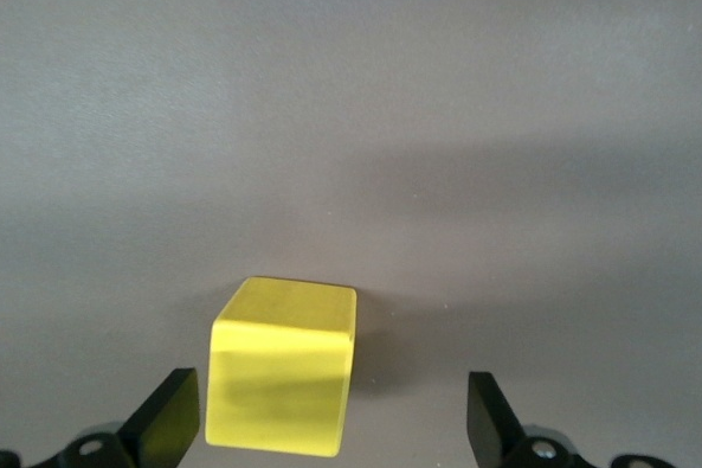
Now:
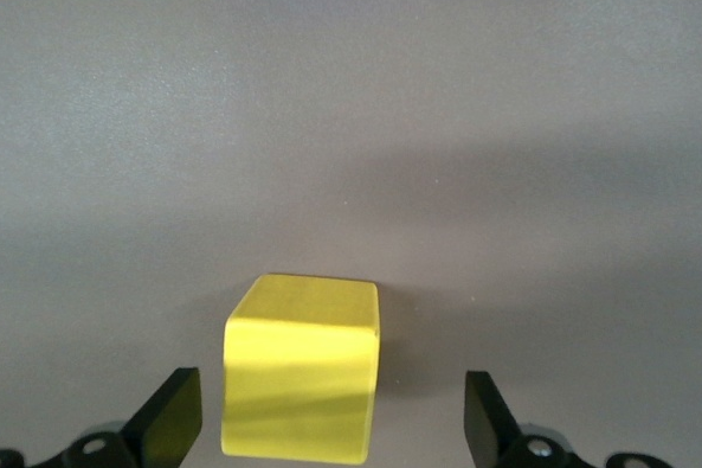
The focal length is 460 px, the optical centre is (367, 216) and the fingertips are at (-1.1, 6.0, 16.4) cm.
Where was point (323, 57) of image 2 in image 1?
[317, 61]
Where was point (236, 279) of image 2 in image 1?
[224, 280]
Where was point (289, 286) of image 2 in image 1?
[273, 289]
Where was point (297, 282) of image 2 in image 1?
[281, 286]
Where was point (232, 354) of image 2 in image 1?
[218, 353]
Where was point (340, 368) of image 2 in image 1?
[317, 369]
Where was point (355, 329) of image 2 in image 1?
[332, 334]
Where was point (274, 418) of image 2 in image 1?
[256, 413]
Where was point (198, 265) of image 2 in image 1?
[189, 267]
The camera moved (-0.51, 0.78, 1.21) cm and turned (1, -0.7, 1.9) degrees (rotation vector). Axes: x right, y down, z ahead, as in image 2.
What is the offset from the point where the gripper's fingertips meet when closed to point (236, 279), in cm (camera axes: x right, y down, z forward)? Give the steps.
In image 1: (224, 280)
Lens distortion: small
With the camera's turn undone = (224, 280) rotated by (-1, 0.7, -1.9) degrees = (232, 293)
Parallax in y = 293 − 279 = 14 px
Pixels from centre = 293 − 216 = 77 px
Depth = (focal length × move down − pixels from centre × move ahead) / parallax = (460 × 0.78 − 77 × 1.21) / 14 = (358.8 − 93.17) / 14 = 265.63 / 14 = 19.0 cm
Right of the camera = (x − centre x) × depth / focal length = (236 − 367) × 19.0 / 460 = -5.4 cm
Down from the camera = (y − centre y) × depth / focal length = (279 − 216) × 19.0 / 460 = 2.6 cm
From the fingertips = (right, down, depth) − fingertips = (-5.4, 2.6, 19.0) − (-1.1, 6.0, 16.4) = (-4.3, -3.4, 2.6) cm
If I closed now, would that point be between the fingertips? no
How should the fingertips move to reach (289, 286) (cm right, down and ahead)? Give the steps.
In image 1: (273, 289)
Lens distortion: small
With the camera's turn undone = (273, 289) rotated by (-1, 0.7, -1.9) degrees = (281, 300)
Parallax in y = 300 − 286 = 14 px
Pixels from centre = 300 − 216 = 84 px
Depth = (focal length × move down − pixels from centre × move ahead) / parallax = (460 × 0.78 − 84 × 1.21) / 14 = (358.8 − 101.64) / 14 = 257.16 / 14 = 18.4 cm
Right of the camera = (x − centre x) × depth / focal length = (289 − 367) × 18.4 / 460 = -3.1 cm
Down from the camera = (y − centre y) × depth / focal length = (286 − 216) × 18.4 / 460 = 2.8 cm
From the fingertips = (right, down, depth) − fingertips = (-3.1, 2.8, 18.4) − (-1.1, 6.0, 16.4) = (-2.0, -3.2, 2.0) cm
If I closed now, would that point be between the fingertips? no
